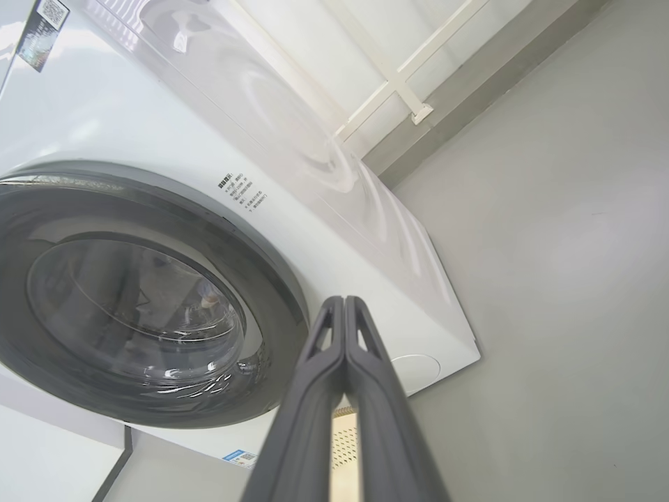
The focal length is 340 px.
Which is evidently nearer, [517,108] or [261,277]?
[261,277]

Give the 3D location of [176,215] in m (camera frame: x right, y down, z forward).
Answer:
(-0.159, -0.036, 0.338)

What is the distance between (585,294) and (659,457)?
9.01 inches

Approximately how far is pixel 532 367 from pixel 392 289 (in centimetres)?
25.4

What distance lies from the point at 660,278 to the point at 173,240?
624 mm

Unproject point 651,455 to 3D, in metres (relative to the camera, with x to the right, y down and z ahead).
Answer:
(0.341, 0.220, 0.346)

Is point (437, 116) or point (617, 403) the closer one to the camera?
point (617, 403)

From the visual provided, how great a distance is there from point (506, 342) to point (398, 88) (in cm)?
82.8

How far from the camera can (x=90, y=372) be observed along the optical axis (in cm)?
53.8

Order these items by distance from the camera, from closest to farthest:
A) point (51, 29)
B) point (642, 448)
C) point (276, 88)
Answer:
point (51, 29)
point (642, 448)
point (276, 88)

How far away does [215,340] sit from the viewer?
573 millimetres

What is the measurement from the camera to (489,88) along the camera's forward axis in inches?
40.09

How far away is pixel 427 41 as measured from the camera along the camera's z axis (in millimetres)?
996

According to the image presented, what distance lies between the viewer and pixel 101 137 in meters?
0.33

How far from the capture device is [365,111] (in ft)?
3.51

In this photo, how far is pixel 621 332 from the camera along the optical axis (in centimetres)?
44.0

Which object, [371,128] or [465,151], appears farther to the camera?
[371,128]

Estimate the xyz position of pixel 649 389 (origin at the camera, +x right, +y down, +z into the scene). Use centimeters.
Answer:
(36.9, 16.2, 38.2)

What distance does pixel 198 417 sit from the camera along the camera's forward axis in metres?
0.56

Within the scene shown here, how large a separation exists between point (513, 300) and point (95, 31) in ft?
2.19

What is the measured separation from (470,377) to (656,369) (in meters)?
0.25

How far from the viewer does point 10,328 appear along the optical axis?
0.46 meters

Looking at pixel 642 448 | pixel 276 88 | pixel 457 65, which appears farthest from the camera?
pixel 457 65
